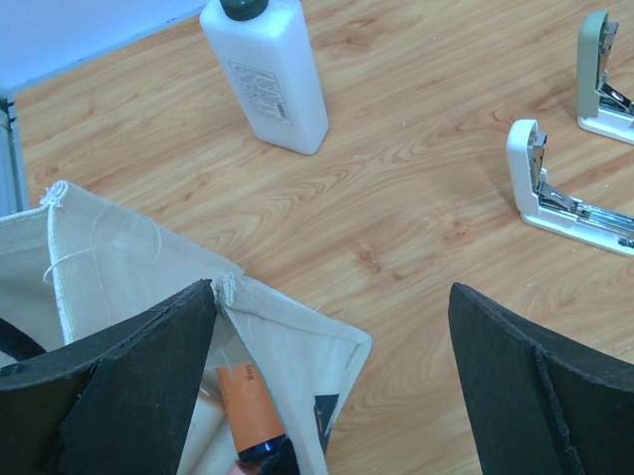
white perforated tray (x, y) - no white perforated tray in view
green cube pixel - no green cube in view
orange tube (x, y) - column 244, row 405
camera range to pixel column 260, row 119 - 434mm
